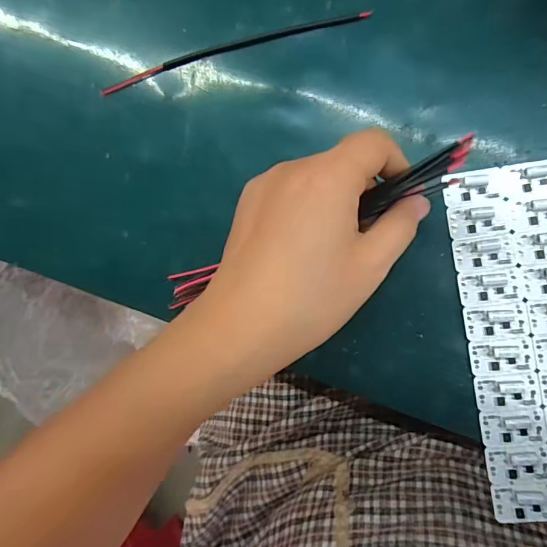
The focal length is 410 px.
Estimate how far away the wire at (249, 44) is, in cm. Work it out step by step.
Edges: (102, 90), (367, 12)
True size ≈ 18.7 cm
Size in pixels = sqrt((367 - 102)^2 + (90 - 12)^2) = 276 px
Distance = focal length * true size / size in pixels = 410 * 18.7 / 276 = 27.8 cm
